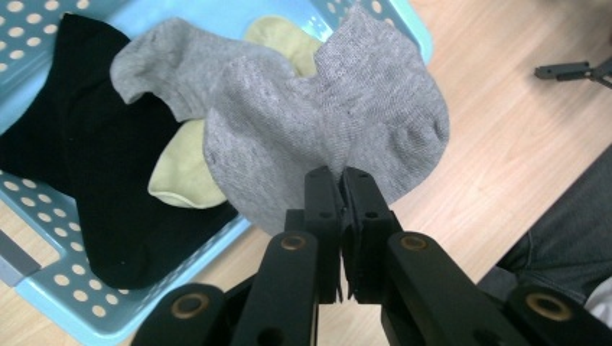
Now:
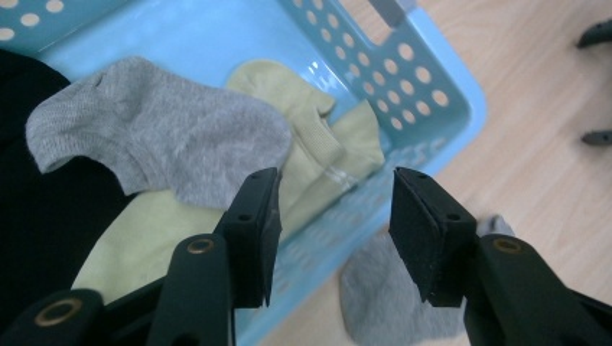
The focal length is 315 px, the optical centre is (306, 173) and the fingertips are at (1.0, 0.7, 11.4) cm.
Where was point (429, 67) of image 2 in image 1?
[392, 18]
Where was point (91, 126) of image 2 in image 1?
[153, 71]
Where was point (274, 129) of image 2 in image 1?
[282, 69]
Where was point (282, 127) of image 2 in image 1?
[288, 68]
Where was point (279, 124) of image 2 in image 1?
[285, 66]
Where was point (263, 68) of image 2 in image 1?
[271, 22]
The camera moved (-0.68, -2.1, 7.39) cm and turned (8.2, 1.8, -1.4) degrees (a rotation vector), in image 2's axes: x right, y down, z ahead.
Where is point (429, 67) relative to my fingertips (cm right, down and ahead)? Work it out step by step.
Same point in image 1: (392, 18)
Lens distortion: small
Corrected for the turn = (392, 18) rotated by (-8.2, -1.8, 1.4) degrees = (380, 73)
Shift in x = 380 - 429 = -49 px
Pixels from centre = 380 - 306 = 74 px
Depth = (focal length × move right - pixels from centre × move ahead) / shift = (315 × (-0.68) - 74 × 7.39) / (-49) = (-214.2 - 546.86) / (-49) = -761.06 / (-49) = 15.5 cm
Right of the camera = (x - centre x) × depth / focal length = (429 - 306) × 15.5 / 315 = 6.1 cm
Down from the camera = (y - centre y) × depth / focal length = (67 - 173) × 15.5 / 315 = -5.2 cm
From the fingertips = (right, down, depth) - fingertips = (6.1, -5.2, 15.5) - (1.0, 0.7, 11.4) = (5.1, -5.9, 4.1) cm
If I closed now, would that point be between the fingertips? no
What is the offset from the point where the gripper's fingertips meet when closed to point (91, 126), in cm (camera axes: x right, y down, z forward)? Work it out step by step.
Same point in image 1: (153, 71)
Lens distortion: small
Corrected for the turn = (153, 71) rotated by (-8.2, -1.8, 1.4) degrees = (148, 114)
Shift in x = 148 - 91 = 57 px
Pixels from centre = 148 - 306 = -158 px
Depth = (focal length × move right - pixels from centre × move ahead) / shift = (315 × (-0.68) - (-158) × 7.39) / 57 = (-214.2 - (-1167.62)) / 57 = 953.42 / 57 = 16.7 cm
Right of the camera ≈ -11.5 cm
Down from the camera ≈ -2.6 cm
From the fingertips = (right, down, depth) - fingertips = (-11.5, -2.6, 16.7) - (1.0, 0.7, 11.4) = (-12.5, -3.3, 5.3) cm
If I closed now, would that point be between the fingertips? no
